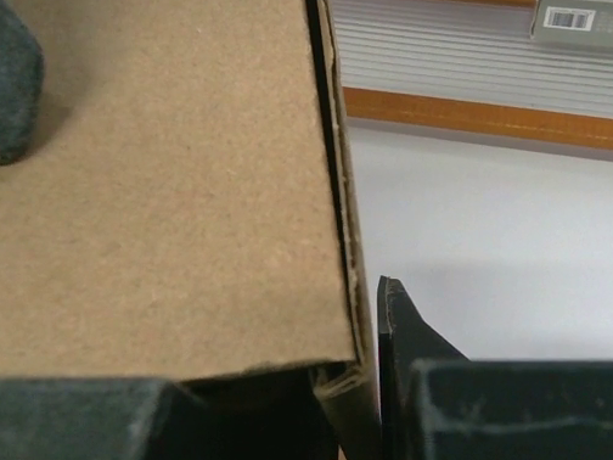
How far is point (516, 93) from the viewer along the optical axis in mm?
336

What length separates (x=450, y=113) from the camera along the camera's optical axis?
310 mm

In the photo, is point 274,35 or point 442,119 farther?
point 442,119

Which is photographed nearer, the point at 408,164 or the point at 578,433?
the point at 578,433

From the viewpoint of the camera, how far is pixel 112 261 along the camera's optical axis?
0.052 metres

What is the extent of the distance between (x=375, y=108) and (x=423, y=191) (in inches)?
2.49

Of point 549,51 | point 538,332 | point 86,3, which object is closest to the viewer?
point 86,3

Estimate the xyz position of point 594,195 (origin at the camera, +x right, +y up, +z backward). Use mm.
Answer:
(162, 20, -278)

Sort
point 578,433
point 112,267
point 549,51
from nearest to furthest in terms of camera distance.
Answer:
point 578,433
point 112,267
point 549,51

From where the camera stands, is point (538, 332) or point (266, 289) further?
point (538, 332)

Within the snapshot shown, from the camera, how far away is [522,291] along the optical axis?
243mm

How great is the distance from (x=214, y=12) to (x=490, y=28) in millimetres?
386

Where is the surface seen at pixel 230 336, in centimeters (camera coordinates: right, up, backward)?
(-0.6, -0.9, -4.7)

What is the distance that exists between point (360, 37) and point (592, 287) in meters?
0.264

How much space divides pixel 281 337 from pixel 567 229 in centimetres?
26.0

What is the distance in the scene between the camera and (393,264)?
0.263m

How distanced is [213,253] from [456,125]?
0.285m

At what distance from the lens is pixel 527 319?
0.233m

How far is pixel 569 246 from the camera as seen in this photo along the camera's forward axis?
0.844 ft

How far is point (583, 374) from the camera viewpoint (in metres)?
0.032

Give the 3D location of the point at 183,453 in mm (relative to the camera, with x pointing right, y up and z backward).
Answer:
(-9, -17, -41)

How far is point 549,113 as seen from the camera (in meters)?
0.300
